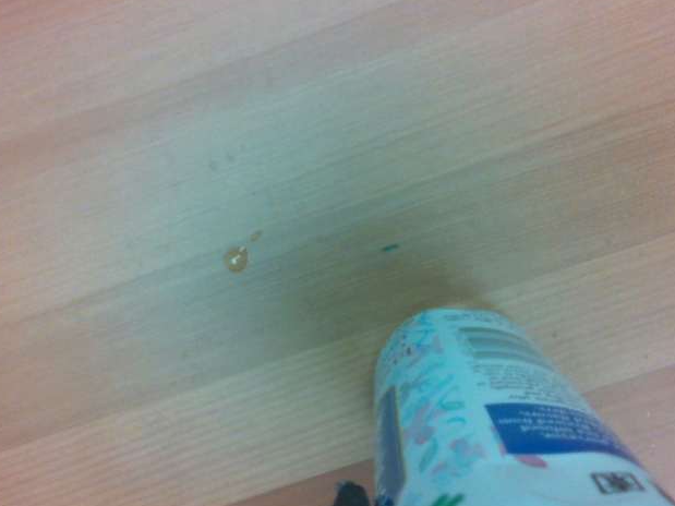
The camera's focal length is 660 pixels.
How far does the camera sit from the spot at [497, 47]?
190 millimeters
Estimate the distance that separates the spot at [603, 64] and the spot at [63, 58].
154 millimeters
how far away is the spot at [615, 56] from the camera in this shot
191 millimeters
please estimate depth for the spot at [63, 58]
190 millimeters
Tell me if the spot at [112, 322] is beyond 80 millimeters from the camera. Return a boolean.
true
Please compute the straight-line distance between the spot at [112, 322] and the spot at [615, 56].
167 millimeters
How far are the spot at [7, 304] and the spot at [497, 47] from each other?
163 millimeters
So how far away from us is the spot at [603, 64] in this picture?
191 millimeters
